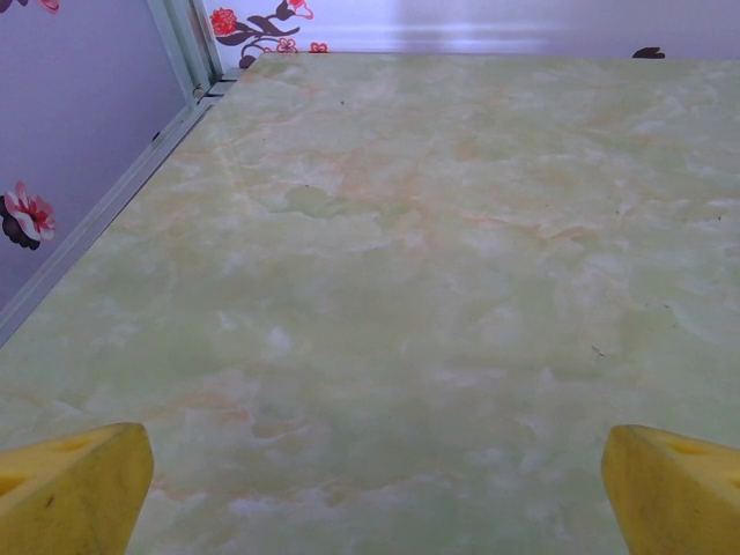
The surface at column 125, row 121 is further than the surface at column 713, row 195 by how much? 12.7 cm
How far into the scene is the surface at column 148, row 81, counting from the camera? 39.7 cm
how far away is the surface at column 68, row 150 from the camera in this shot 32.6 cm
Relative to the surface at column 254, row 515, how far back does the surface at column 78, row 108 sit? 17.3 cm
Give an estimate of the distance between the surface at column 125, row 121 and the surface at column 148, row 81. 4.9 cm
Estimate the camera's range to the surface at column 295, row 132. 32.6 cm
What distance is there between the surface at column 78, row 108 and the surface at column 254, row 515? 32.1 cm
